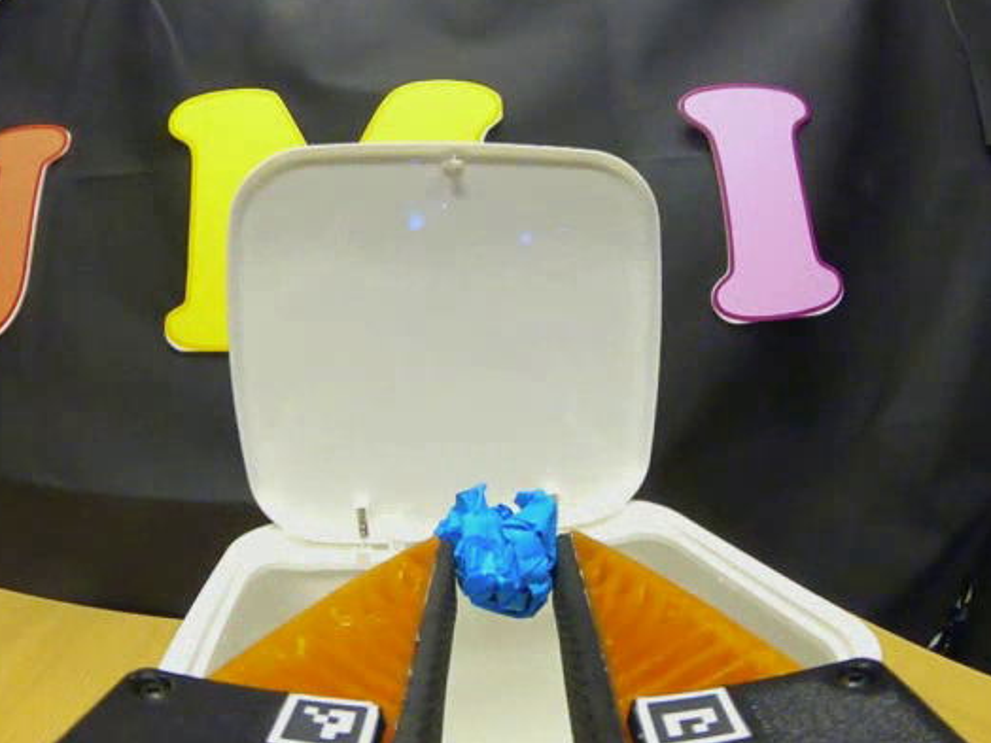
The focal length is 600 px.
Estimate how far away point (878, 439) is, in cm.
59.9
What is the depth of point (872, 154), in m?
0.637
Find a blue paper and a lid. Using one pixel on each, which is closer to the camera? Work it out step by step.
Blue paper: pixel (504, 537), depth ≈ 14.4 cm
Lid: pixel (445, 263), depth ≈ 24.8 cm
Comparison: 14.4 < 24.8
Closer to the camera: blue paper
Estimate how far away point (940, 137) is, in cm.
62.5
